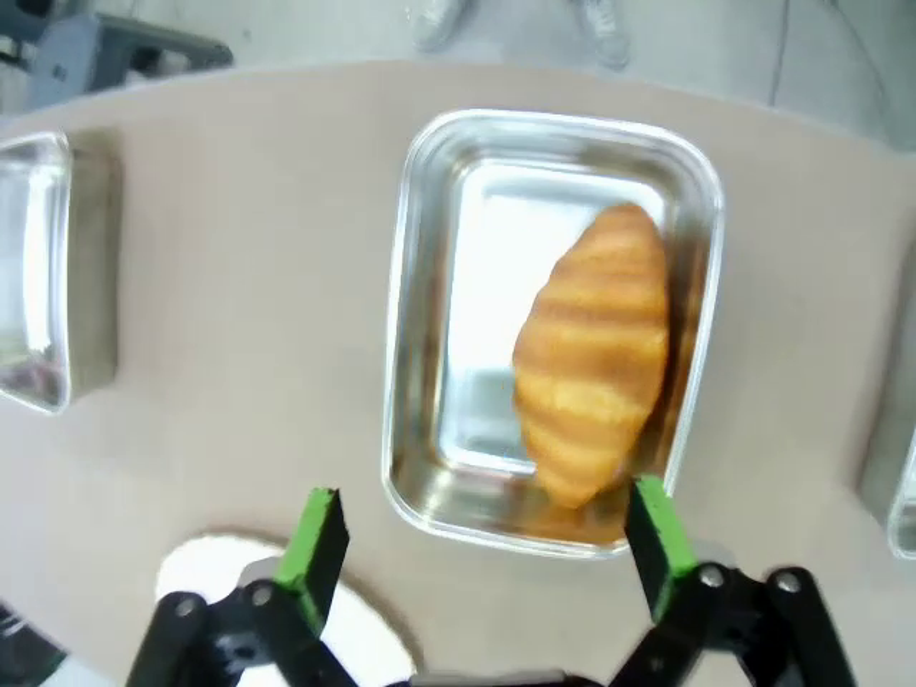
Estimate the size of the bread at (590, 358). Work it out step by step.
Actual size: about 13.3 cm
Endpoints: (540, 483), (649, 216)
Apparent size = sqrt((649 - 540)^2 + (483 - 216)^2) = 288 px
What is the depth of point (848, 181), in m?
0.209
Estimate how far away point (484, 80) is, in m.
0.232
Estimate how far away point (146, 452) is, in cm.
32.2
